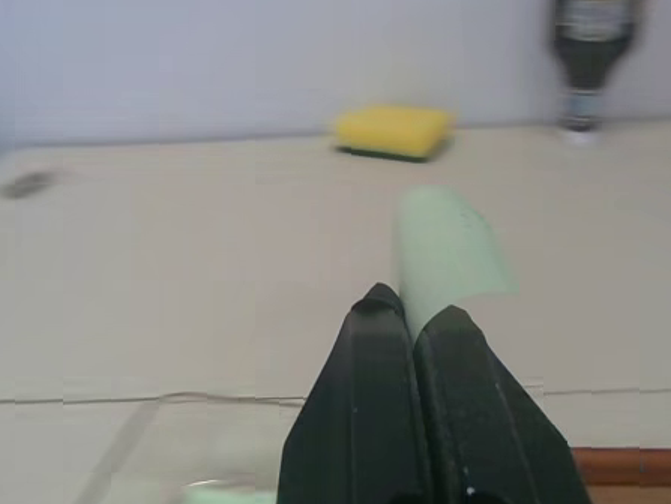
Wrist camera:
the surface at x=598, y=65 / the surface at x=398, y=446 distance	22 in
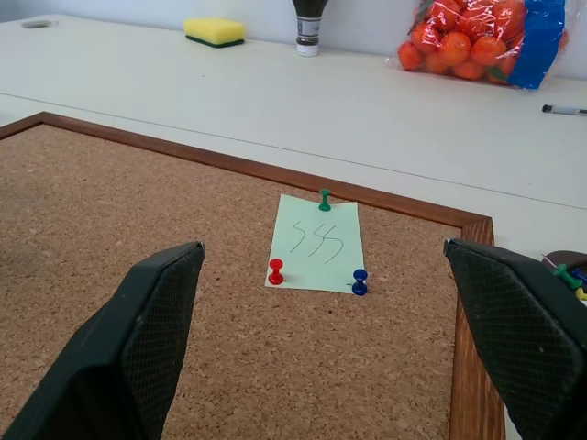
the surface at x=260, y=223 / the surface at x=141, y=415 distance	6 in
